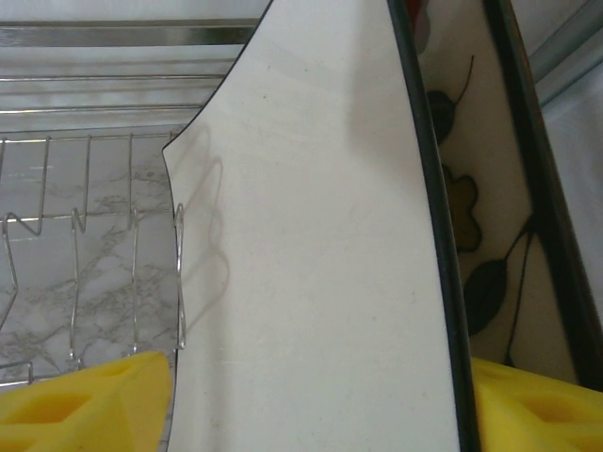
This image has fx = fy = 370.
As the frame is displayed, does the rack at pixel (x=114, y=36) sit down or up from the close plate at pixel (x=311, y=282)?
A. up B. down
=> A.
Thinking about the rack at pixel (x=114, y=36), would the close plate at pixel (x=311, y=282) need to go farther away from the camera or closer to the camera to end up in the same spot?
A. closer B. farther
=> B.
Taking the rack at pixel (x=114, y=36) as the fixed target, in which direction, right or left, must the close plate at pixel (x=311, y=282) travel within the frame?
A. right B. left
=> B.
